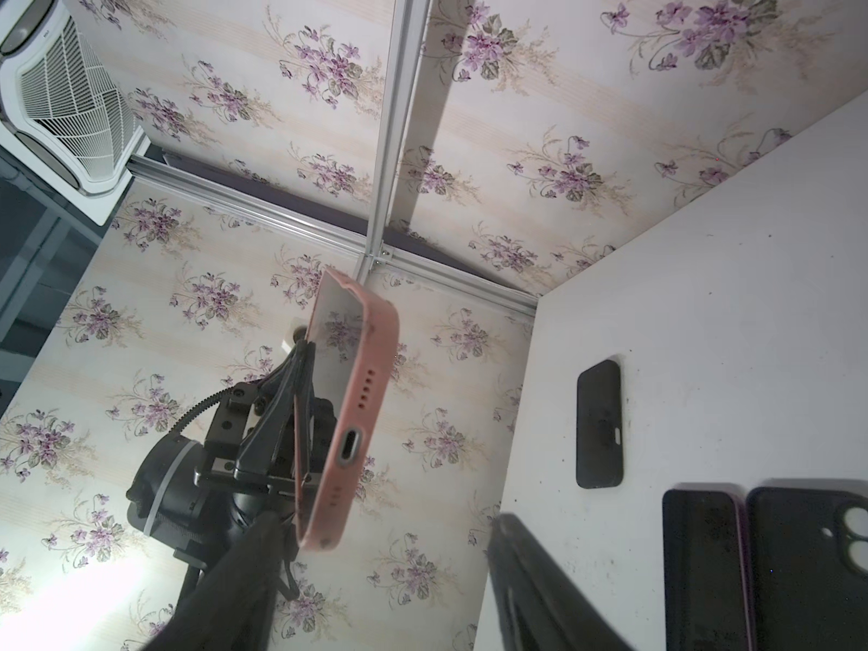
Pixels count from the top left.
**Question:** So how far away from us is the pink phone case in this picture? Report lengths in millimeters.
**Answer:** 102

**Question:** So how far away from us is the black phone at (600, 441) in this picture? Report lengths in millimeters.
**Answer:** 460

**Question:** If you measured straight from the pink phone case at (318, 534) to the black phone at (600, 441) with a ruler, what would you get? Report lengths in millimeters.
**Answer:** 469

